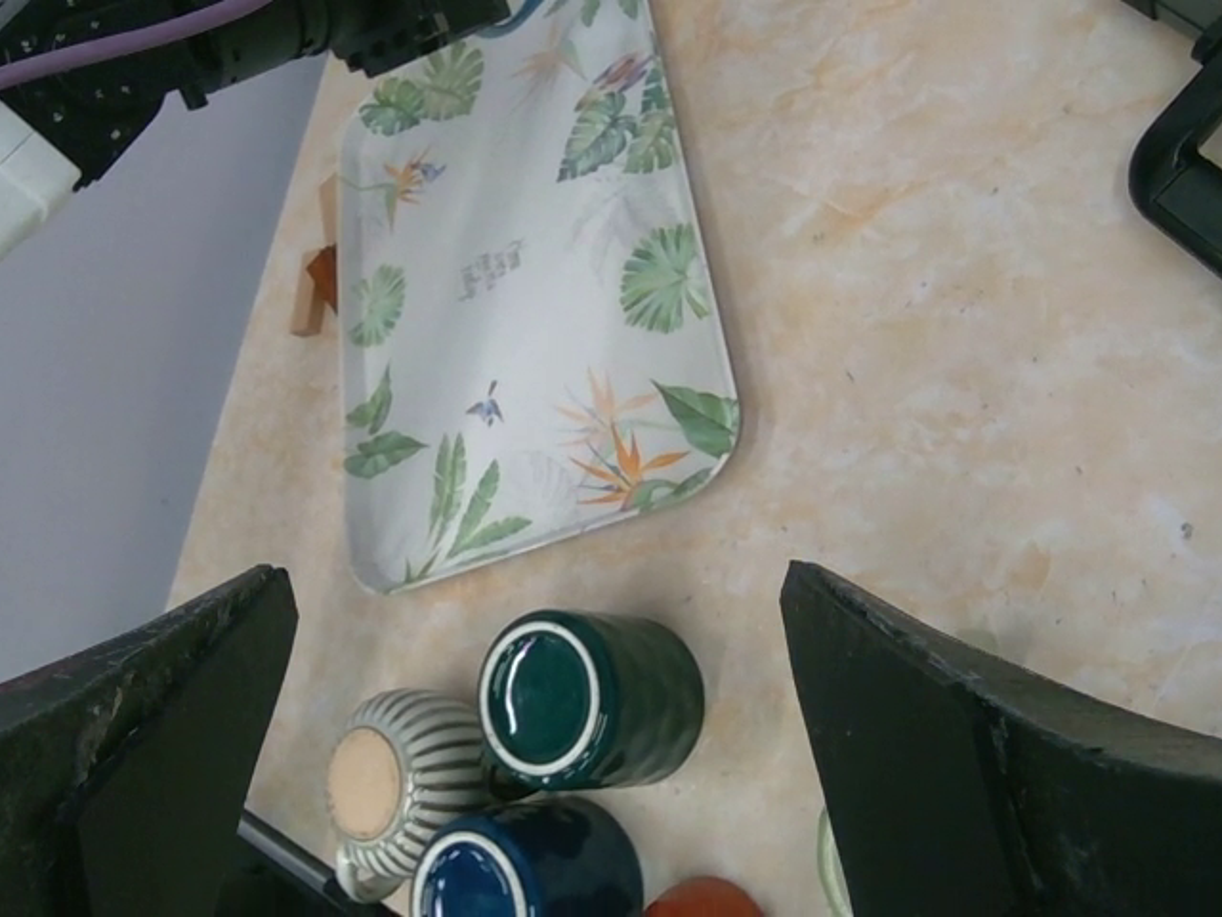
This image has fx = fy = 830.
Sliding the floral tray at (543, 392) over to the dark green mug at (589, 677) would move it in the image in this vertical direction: down.
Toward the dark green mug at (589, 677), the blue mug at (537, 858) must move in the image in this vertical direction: up.
